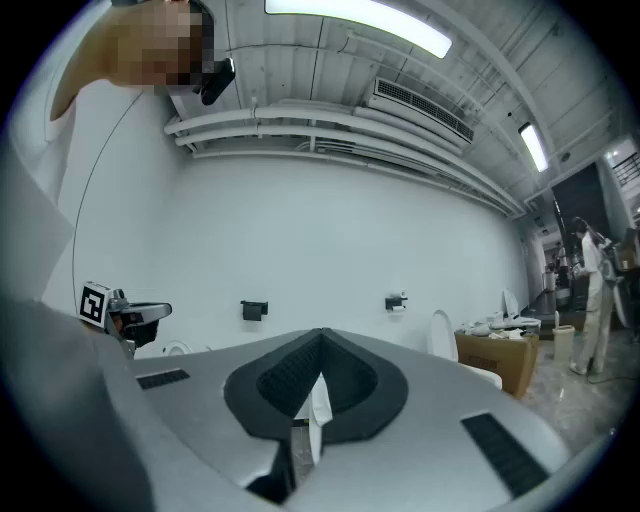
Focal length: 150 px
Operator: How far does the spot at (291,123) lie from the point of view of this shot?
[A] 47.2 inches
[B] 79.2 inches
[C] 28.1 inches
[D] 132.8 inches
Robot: A
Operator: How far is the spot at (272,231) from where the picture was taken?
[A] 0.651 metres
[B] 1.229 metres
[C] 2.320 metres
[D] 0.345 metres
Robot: B
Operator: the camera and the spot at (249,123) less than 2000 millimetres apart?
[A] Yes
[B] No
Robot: A
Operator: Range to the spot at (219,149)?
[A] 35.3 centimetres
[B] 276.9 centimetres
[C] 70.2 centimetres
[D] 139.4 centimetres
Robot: D
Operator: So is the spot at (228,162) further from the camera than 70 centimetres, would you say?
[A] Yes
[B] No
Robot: A
